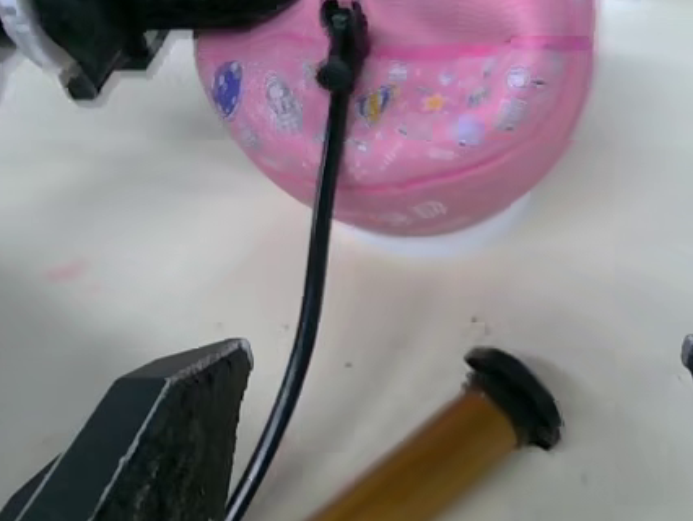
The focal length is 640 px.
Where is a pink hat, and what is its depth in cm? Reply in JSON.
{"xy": [477, 70], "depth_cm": 22.9}
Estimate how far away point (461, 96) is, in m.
0.23
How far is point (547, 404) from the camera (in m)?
0.23
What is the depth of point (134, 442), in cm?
6.4
